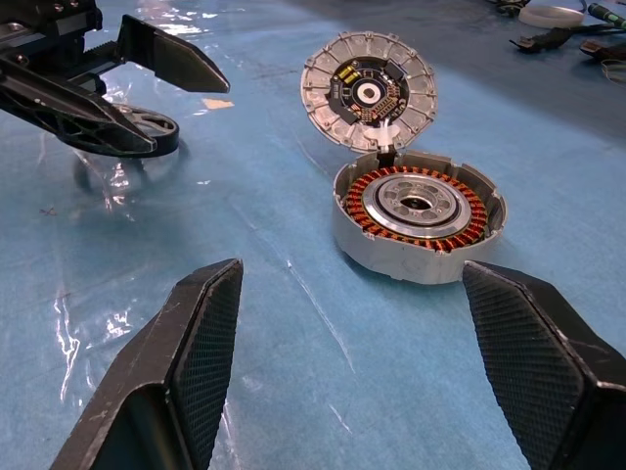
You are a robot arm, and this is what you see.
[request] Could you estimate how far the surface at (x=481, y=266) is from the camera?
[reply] about 9.5 cm
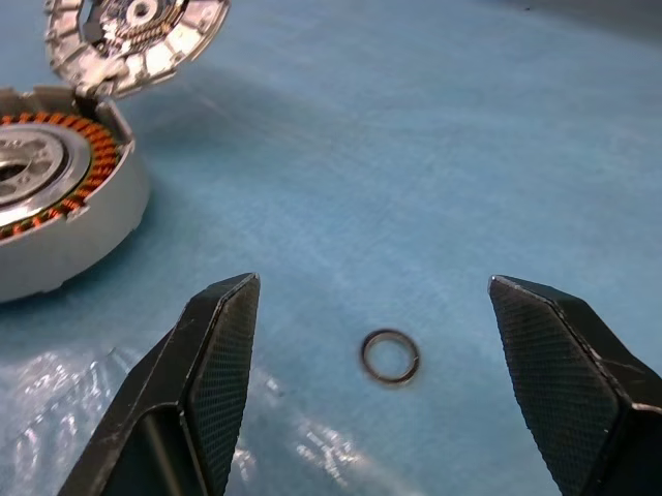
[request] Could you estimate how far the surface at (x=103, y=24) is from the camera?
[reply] about 17.7 cm
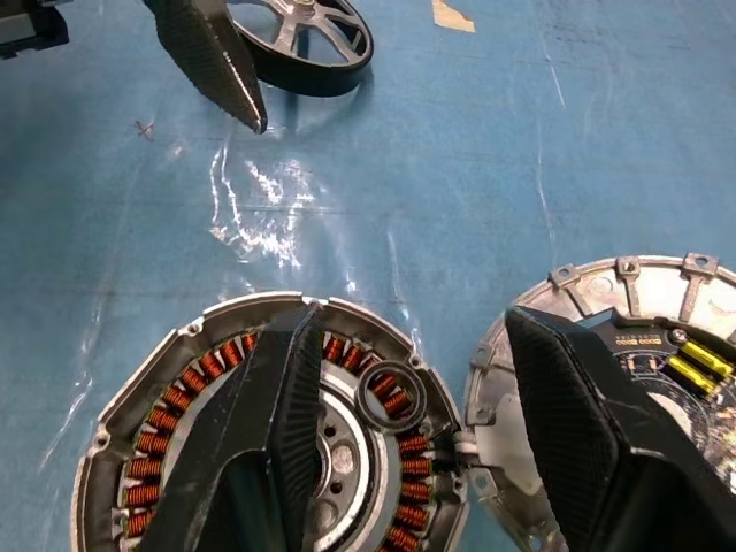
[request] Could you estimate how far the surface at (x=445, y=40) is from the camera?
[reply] about 26.2 cm
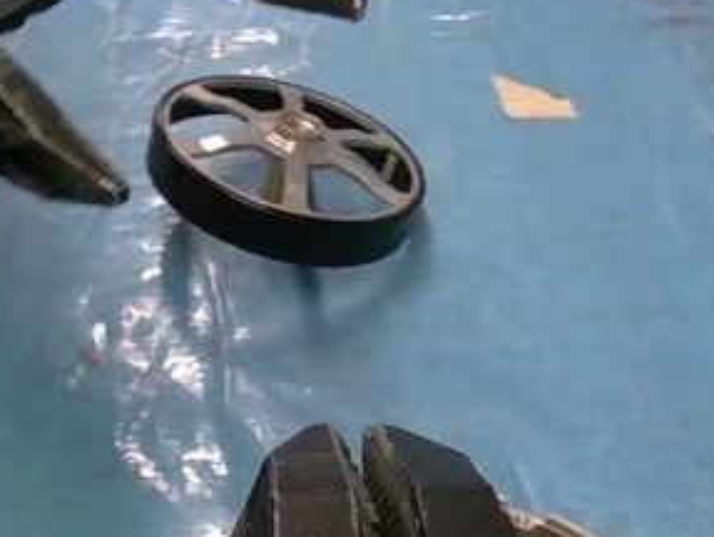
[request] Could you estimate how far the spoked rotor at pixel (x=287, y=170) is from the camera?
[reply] about 27.4 cm
